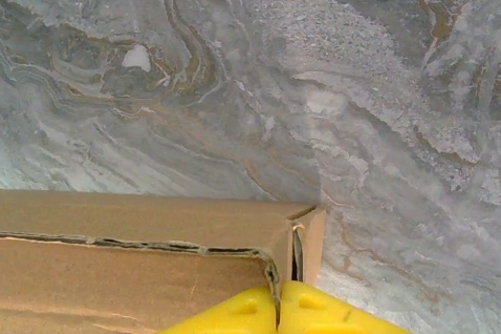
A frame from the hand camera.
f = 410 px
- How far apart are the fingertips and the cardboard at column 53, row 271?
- Right now, the cardboard at column 53, row 271 is 59 millimeters from the gripper tips.
